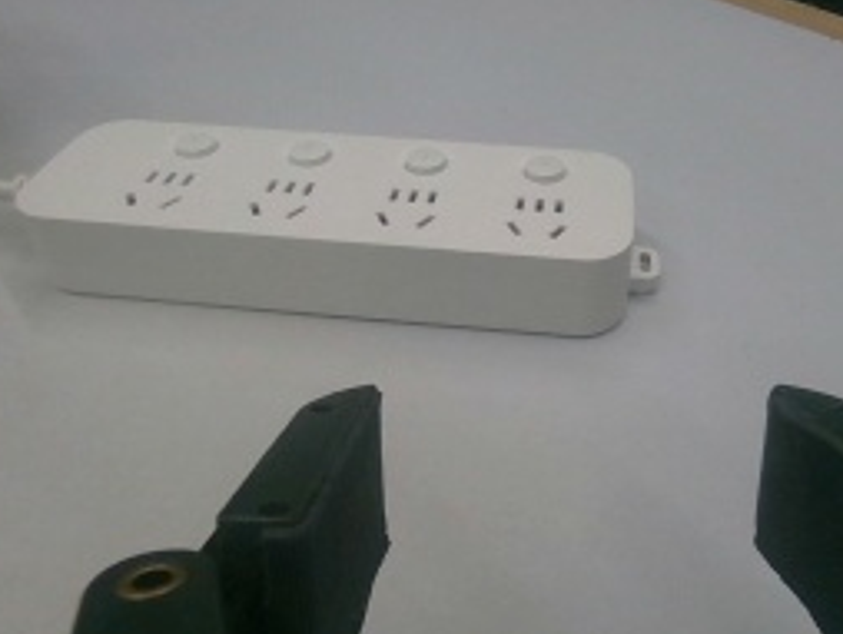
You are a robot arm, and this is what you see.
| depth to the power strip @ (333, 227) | 23 centimeters |
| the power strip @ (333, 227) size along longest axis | 20 centimeters |
